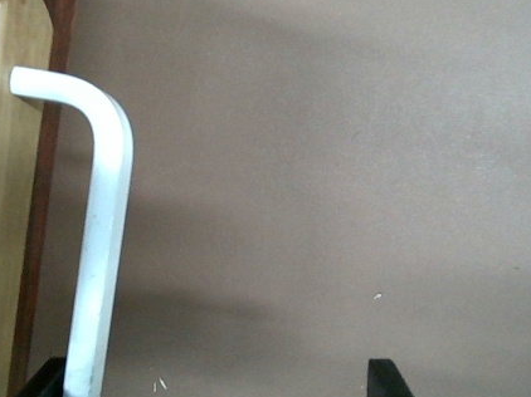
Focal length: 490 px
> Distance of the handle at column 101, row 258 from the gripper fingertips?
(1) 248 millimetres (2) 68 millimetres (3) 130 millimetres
2
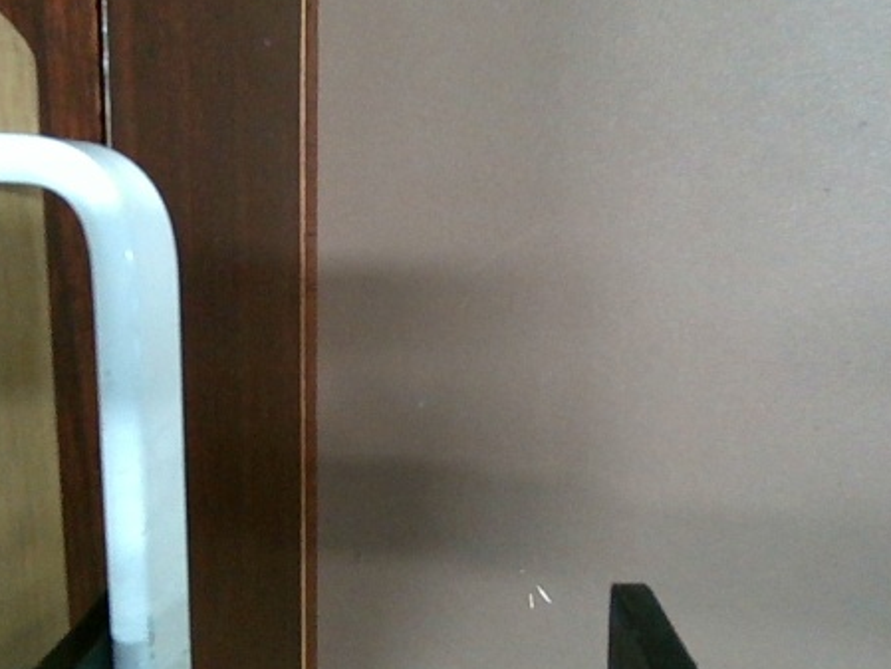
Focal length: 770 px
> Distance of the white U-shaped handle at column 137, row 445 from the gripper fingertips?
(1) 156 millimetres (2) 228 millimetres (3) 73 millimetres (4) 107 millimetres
3
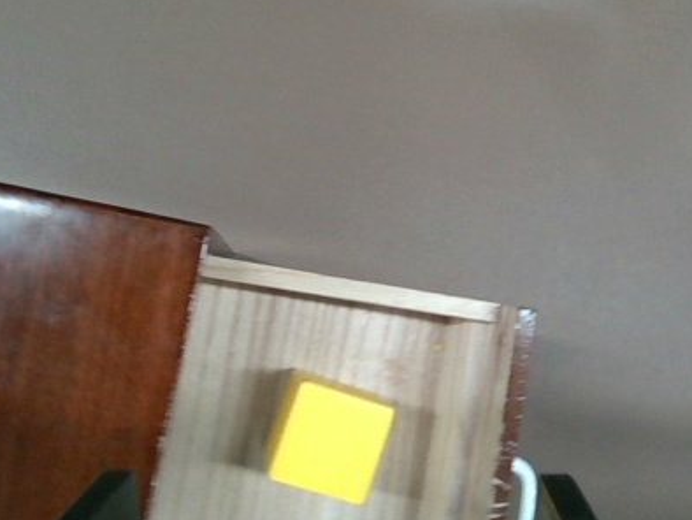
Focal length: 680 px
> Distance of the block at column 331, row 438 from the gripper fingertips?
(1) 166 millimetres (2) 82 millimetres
1
